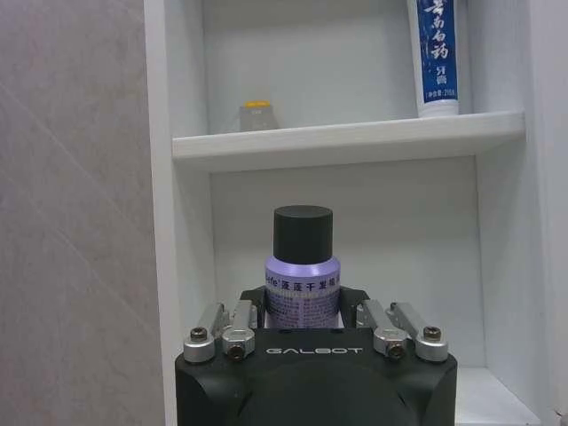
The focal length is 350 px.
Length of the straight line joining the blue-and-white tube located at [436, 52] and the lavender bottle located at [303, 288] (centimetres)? approx 24.5 cm
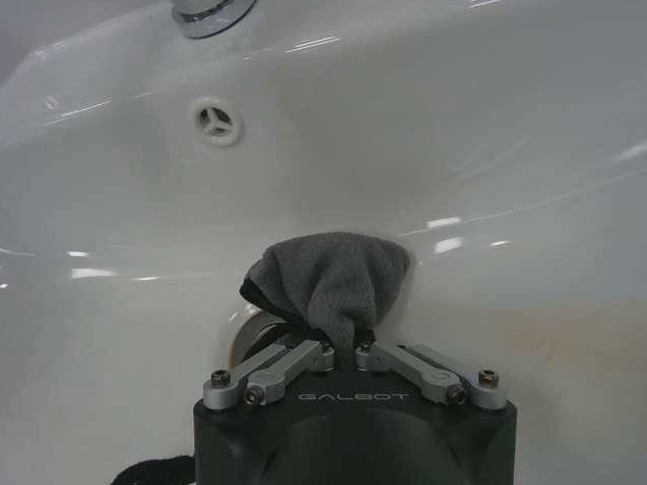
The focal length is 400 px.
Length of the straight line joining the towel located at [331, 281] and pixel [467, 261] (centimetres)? approx 7.6 cm
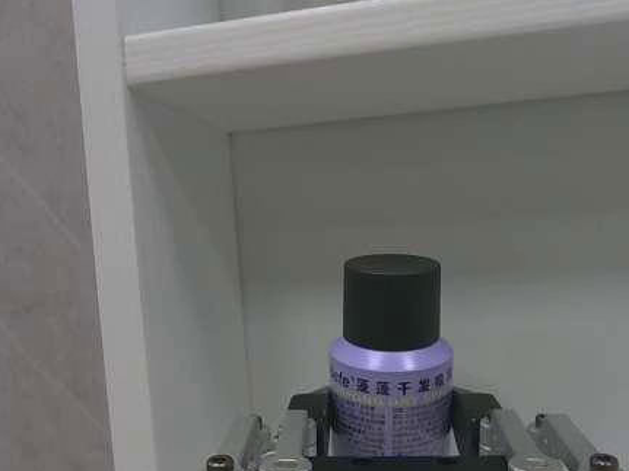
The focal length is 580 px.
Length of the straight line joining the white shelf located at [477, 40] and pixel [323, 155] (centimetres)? approx 11.9 cm
